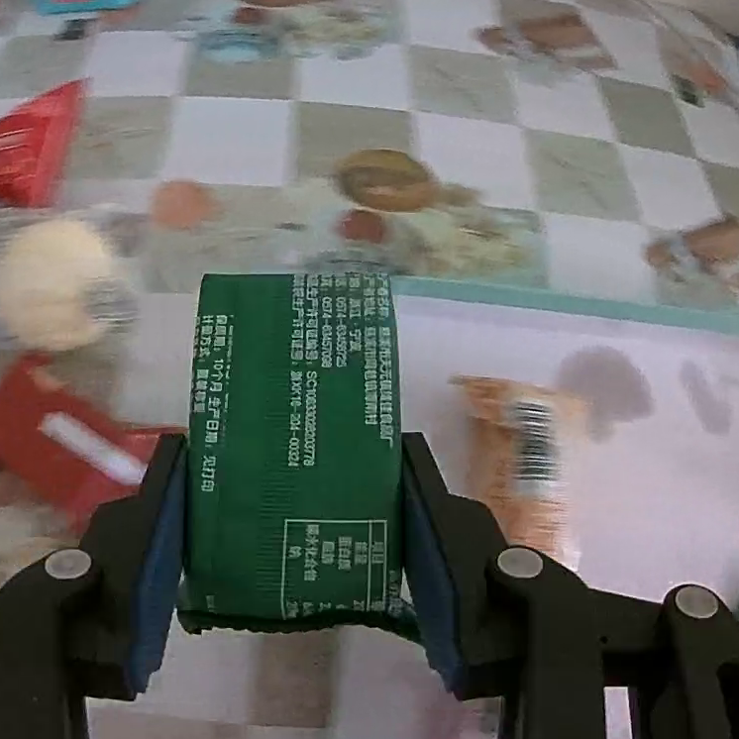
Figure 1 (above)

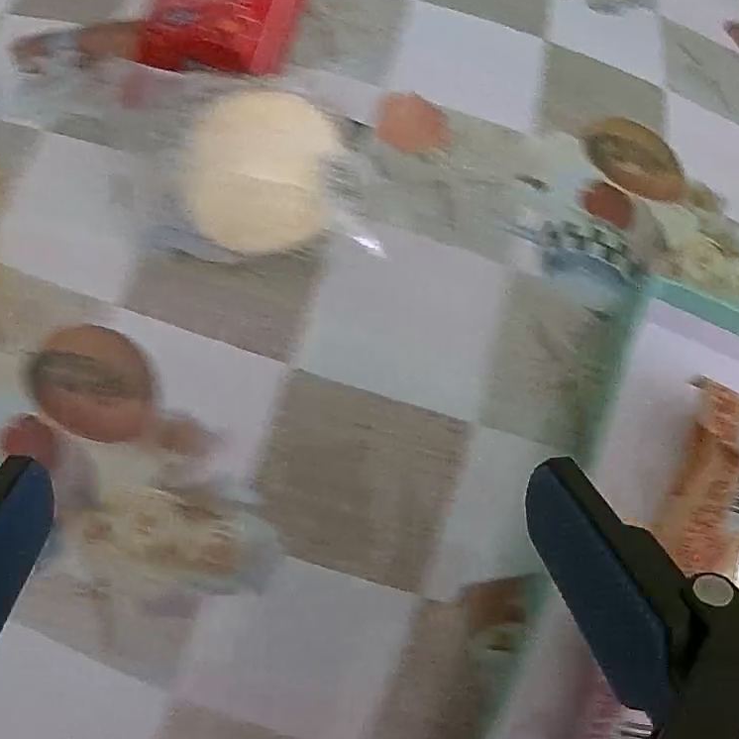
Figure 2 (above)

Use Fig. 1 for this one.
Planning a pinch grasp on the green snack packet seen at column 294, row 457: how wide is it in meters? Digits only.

0.039

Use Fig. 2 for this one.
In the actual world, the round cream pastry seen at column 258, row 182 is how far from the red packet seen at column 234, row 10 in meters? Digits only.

0.069

